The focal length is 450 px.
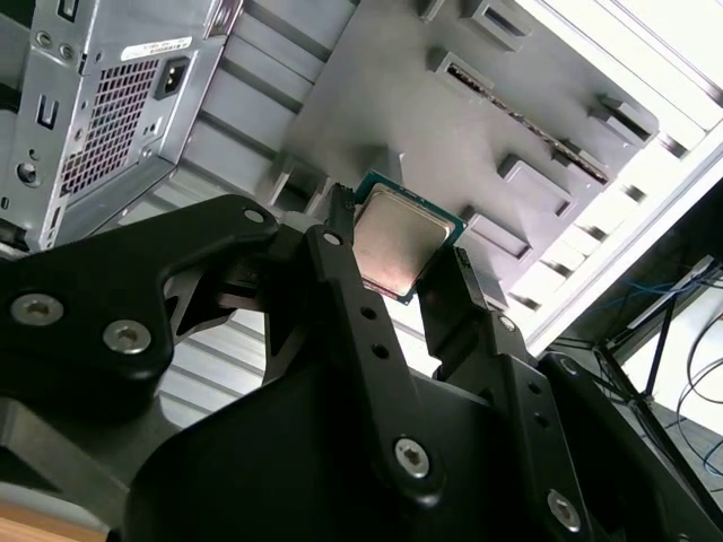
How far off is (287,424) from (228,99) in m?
0.294

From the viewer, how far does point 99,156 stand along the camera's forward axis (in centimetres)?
22.7

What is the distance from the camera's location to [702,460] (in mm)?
1716

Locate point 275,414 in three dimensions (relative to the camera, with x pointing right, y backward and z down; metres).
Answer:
(-0.013, -0.067, 0.022)

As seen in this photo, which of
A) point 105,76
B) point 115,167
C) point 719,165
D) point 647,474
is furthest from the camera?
point 719,165

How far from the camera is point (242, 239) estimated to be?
0.322 ft

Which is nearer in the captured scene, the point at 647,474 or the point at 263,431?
the point at 263,431

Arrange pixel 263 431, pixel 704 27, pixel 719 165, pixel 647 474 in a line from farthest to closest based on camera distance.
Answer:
pixel 719 165
pixel 704 27
pixel 647 474
pixel 263 431

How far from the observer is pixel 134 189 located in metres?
0.275

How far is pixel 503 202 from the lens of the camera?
0.338m

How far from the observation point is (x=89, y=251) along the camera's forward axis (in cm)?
7.6

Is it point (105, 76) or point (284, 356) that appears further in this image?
point (105, 76)

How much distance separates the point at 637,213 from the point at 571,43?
0.146m

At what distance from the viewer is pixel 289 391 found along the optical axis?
7.2 cm

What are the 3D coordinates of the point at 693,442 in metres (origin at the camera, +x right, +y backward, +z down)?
(1.236, -1.645, 0.647)

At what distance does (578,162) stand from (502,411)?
262 mm

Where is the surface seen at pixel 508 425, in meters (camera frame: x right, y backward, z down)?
(0.027, -0.083, 0.029)

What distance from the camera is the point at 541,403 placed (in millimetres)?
90

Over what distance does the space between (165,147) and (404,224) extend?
24.2cm

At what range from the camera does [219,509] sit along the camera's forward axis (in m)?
0.052

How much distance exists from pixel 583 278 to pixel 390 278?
0.934 ft

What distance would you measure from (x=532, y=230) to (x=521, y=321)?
93mm

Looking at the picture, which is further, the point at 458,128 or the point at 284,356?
the point at 458,128
